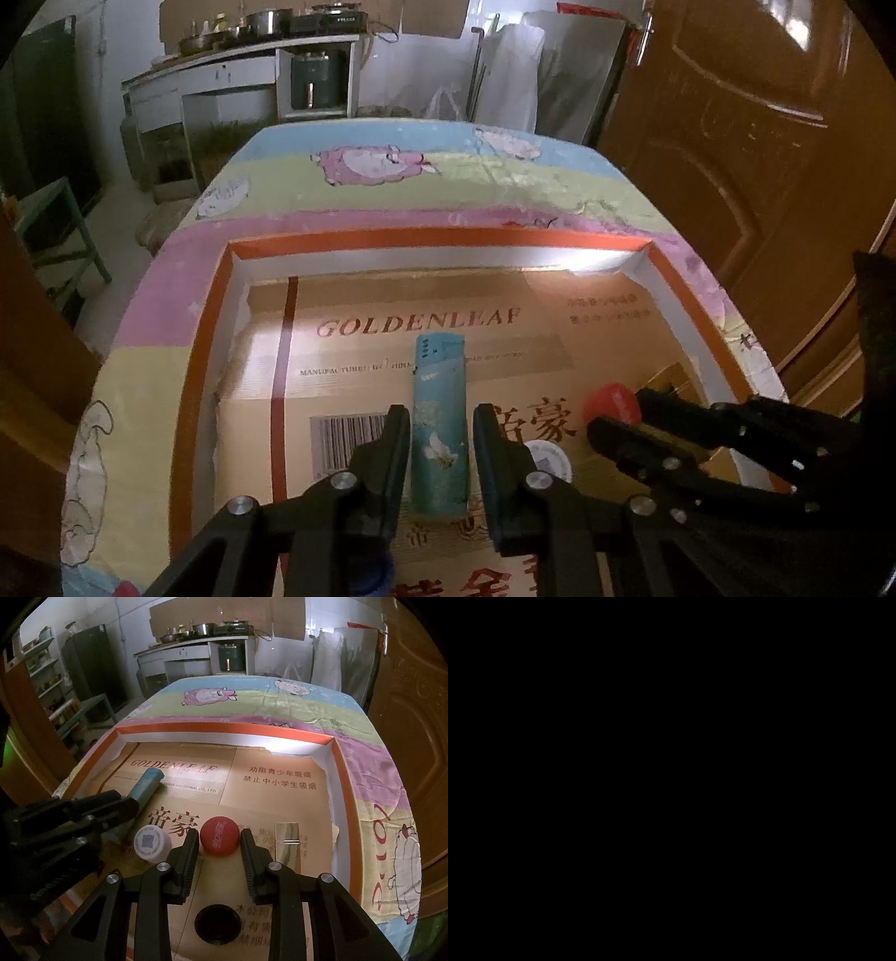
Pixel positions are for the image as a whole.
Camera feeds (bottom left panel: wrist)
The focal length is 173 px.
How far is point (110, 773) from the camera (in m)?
0.195
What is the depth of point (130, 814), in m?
0.127
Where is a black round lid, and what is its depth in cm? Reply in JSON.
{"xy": [217, 923], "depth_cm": 8.6}
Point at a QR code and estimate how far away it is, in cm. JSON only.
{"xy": [149, 842], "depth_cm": 12.1}
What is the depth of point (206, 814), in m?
0.146
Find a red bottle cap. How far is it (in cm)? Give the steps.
Pixel: (220, 835)
Edge pixels: (219, 816), (219, 857)
Size in the image = 857 - 816 = 41 px
Real size ≈ 3.0 cm
Depth = focal length * real size / size in the image = 173 * 3.0 / 41 = 12.7 cm
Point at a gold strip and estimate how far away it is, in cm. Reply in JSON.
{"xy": [287, 842], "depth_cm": 11.9}
